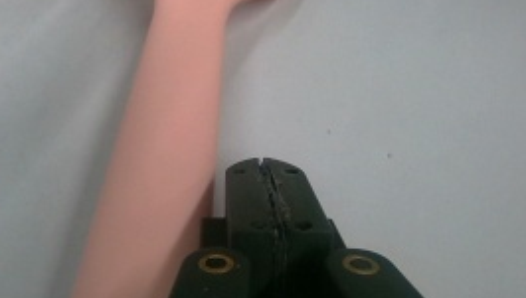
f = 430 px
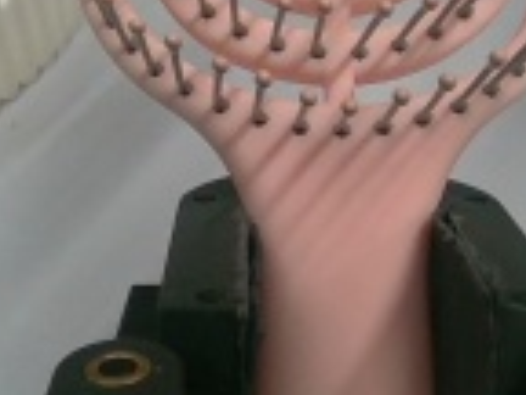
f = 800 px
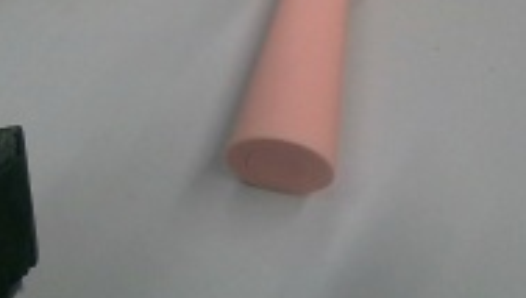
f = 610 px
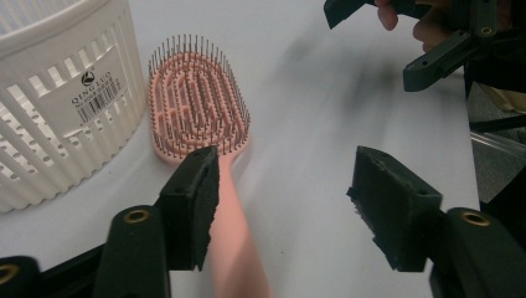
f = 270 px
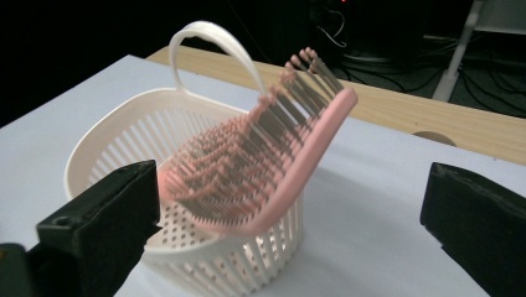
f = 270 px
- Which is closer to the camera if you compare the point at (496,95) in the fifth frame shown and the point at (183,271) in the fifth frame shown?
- The point at (183,271) in the fifth frame shown.
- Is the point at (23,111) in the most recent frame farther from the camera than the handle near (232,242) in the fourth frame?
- Yep.
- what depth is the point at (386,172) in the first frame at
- 13.7 centimetres.
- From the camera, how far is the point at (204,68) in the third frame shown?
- 20.9 centimetres.
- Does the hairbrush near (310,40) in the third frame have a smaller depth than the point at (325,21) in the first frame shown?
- Nope.
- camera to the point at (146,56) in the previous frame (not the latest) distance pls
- 26.5 centimetres.
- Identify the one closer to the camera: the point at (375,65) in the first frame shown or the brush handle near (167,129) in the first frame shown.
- The brush handle near (167,129) in the first frame shown.
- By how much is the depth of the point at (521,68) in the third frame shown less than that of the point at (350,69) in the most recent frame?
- 132.9 centimetres.
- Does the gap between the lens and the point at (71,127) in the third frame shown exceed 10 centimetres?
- Yep.
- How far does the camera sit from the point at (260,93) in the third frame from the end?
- 17.3 centimetres.
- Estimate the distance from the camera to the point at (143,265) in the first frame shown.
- 7.6 centimetres.
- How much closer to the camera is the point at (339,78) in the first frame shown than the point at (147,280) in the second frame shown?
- 4.0 centimetres.
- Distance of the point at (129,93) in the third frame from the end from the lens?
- 20.2 centimetres.
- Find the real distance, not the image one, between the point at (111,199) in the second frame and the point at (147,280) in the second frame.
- 2.7 centimetres.
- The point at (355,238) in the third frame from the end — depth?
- 17.9 centimetres.
